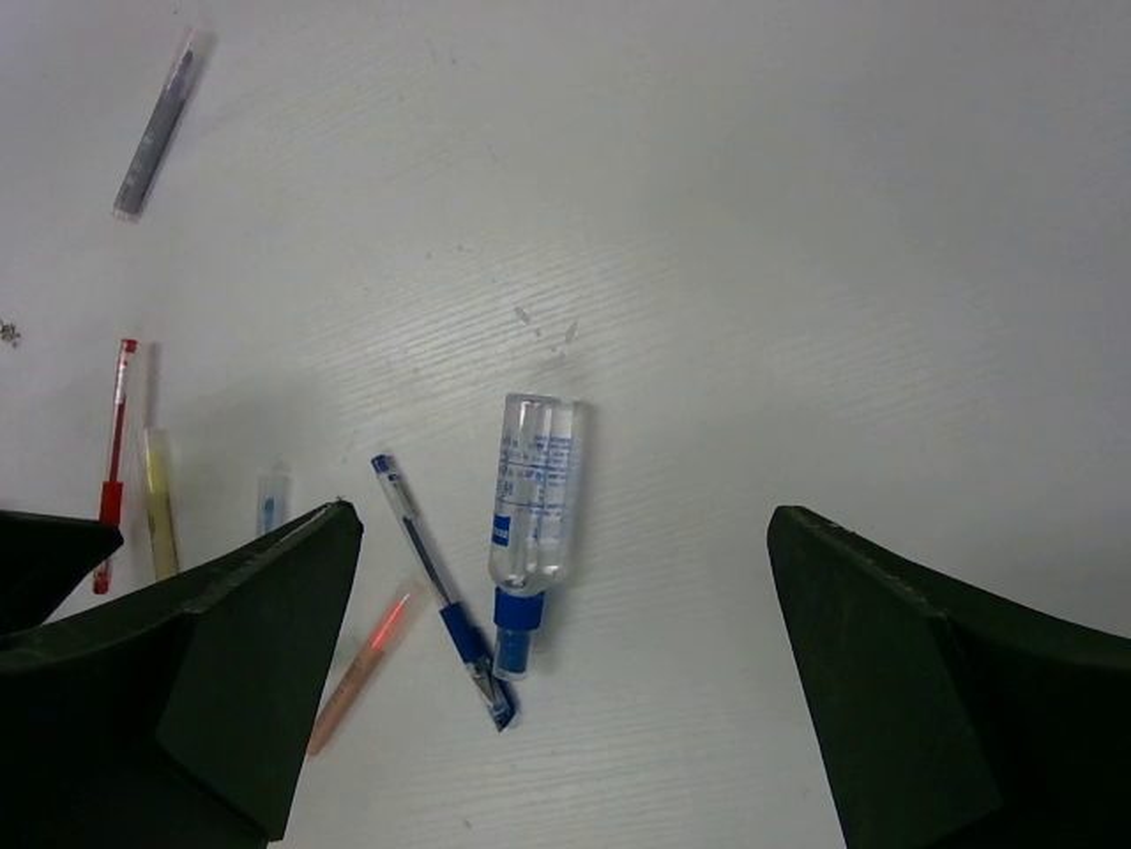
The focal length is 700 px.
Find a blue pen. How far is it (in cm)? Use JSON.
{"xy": [469, 641], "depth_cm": 34.1}
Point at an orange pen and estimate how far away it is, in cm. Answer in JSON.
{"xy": [402, 609], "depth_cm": 35.8}
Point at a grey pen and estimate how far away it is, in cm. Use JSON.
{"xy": [189, 57], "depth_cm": 39.8}
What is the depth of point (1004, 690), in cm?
6.7
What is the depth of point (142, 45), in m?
0.411
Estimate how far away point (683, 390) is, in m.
0.313
